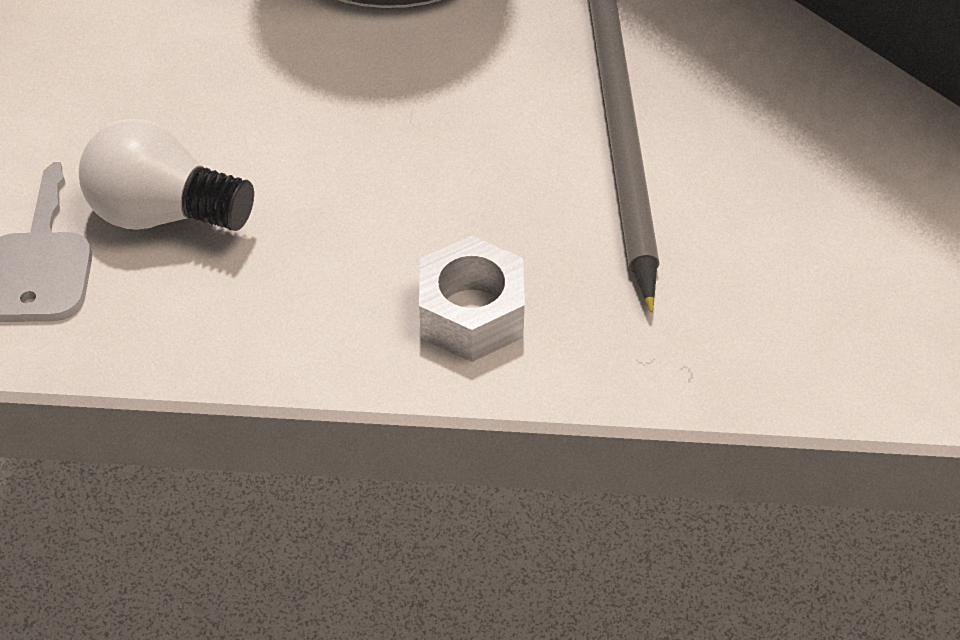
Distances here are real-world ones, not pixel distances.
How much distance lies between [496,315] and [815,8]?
0.517 ft

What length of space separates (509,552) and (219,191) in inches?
35.20

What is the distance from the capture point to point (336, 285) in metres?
0.381

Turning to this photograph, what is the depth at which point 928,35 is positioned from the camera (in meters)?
0.414

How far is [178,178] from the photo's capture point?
374 millimetres

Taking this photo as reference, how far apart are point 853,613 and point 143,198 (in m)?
0.951

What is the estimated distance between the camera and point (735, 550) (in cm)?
123.4

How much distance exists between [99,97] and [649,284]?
16.8 centimetres

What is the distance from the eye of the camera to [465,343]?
0.361 metres

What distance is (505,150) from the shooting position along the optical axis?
410mm

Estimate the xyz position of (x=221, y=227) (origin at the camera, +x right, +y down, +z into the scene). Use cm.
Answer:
(-6.6, -2.4, 38.0)

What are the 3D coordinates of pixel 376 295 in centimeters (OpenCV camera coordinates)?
(-2.6, -0.6, 37.9)

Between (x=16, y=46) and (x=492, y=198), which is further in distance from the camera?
(x=16, y=46)

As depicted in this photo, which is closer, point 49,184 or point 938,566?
point 49,184

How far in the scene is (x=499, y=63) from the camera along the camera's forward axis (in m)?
0.431

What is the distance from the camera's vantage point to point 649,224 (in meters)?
0.384

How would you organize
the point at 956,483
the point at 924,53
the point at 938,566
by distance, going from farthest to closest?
the point at 938,566
the point at 924,53
the point at 956,483
